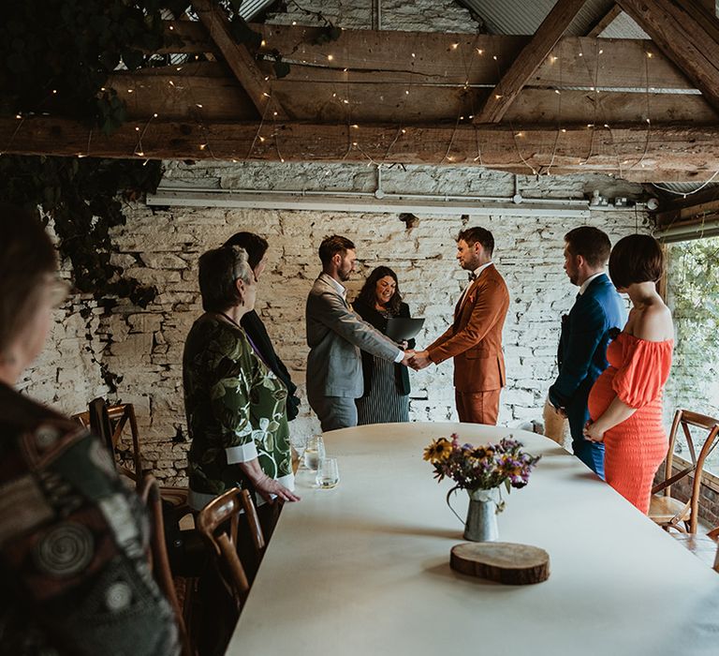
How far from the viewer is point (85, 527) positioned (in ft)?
2.79

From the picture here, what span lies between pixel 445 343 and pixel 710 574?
2.88 m

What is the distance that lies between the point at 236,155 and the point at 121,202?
219cm

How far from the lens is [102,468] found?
913 mm

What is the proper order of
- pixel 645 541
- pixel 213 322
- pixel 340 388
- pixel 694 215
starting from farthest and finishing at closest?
1. pixel 694 215
2. pixel 340 388
3. pixel 213 322
4. pixel 645 541

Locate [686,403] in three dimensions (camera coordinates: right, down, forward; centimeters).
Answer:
(266, 61, 577)

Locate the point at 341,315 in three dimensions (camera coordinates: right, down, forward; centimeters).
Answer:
(-11, -8, 446)

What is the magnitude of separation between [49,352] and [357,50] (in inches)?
114

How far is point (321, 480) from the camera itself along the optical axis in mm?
2627

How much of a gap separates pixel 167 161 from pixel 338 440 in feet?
10.9

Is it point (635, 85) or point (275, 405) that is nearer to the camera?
point (275, 405)

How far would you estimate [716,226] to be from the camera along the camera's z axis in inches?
199

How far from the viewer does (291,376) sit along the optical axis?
19.2 ft

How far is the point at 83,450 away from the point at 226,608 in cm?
187

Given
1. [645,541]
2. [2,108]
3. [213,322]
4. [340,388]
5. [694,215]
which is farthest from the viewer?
[694,215]

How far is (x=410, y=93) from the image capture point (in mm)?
3971

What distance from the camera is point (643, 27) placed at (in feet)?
12.4

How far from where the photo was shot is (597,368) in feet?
11.7

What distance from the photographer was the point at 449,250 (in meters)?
5.89

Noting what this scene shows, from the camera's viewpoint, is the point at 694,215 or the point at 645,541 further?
the point at 694,215

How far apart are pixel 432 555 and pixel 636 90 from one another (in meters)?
3.86

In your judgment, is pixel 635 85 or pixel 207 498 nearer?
pixel 207 498

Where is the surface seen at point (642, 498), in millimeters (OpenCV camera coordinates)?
(1170, 702, 2934)
